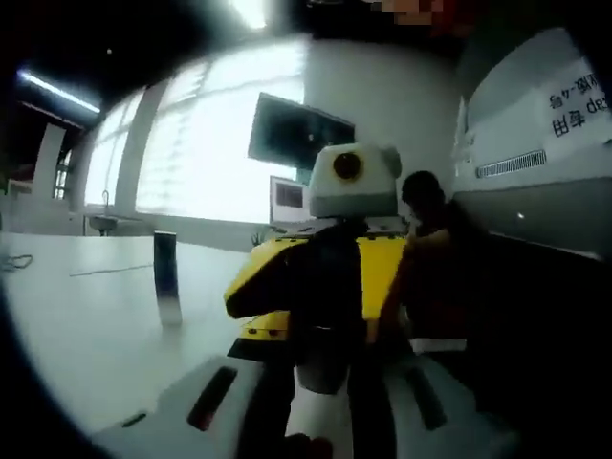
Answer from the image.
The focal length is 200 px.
**For this image, is the dark slender tube at (x=165, y=276) less than 0.1 m away from the camera? Reply YES or NO.**
NO

**The surface at (x=221, y=104) and the dark slender tube at (x=165, y=276): distance?**
Approx. 1.84 m

**What's the depth to the surface at (x=396, y=57)?**
Approx. 1.26 m

**Tell me the distance from the viewpoint to the surface at (x=243, y=112).**
Approx. 1.45 m

**Please estimate how far the surface at (x=163, y=184) lies from the surface at (x=396, y=57).**
Approx. 2.44 m

**Guess how far the surface at (x=247, y=125) is from the lens.**
Approx. 1.43 m

**What is the distance between the camera and the surface at (x=221, y=104)?**
Approx. 1.50 m

